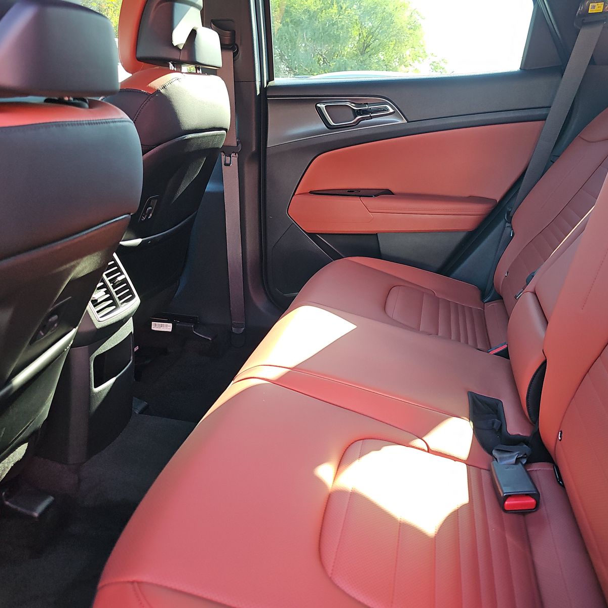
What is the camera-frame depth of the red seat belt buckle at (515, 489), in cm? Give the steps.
Edges: (515, 463), (515, 512)
Actual span across the line of sight ≈ 7.4 cm
Apparent span = 512 - 463 = 49 px
Focal length ≈ 540 px
Distance from the camera = focal length × actual span / apparent span = 540 × 7.4 / 49 = 81.6 cm
